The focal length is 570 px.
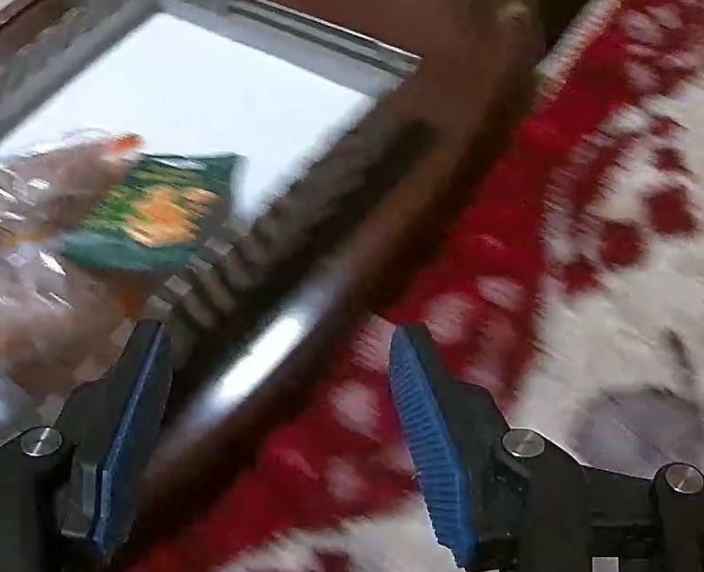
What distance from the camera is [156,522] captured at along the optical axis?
0.21 meters

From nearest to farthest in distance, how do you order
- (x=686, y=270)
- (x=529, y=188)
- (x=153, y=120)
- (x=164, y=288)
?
(x=164, y=288) < (x=686, y=270) < (x=529, y=188) < (x=153, y=120)

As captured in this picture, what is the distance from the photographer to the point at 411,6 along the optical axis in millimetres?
301

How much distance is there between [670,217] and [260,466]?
8.10 inches

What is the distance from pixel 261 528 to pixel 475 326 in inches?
4.50

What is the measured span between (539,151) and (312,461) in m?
0.18

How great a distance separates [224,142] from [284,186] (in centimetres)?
8.3

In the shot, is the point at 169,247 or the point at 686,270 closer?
the point at 169,247

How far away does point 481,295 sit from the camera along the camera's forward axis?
23.3 cm

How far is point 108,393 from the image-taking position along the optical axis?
88 millimetres

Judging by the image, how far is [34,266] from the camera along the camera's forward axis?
181 mm

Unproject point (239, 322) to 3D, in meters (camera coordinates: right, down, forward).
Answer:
(-0.044, 0.015, 0.222)

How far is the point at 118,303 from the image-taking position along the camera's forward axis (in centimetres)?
19.2

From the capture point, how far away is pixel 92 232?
0.20m

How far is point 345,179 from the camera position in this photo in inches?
9.04

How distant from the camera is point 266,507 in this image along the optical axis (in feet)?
0.67

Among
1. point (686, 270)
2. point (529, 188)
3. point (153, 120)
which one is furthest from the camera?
point (153, 120)

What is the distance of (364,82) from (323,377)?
140 mm

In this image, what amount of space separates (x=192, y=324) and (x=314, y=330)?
0.05 meters

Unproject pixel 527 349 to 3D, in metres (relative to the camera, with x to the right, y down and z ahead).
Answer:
(0.069, 0.026, 0.215)

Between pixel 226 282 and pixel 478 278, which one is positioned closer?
pixel 226 282

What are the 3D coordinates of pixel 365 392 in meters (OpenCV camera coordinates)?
(0.006, 0.041, 0.216)
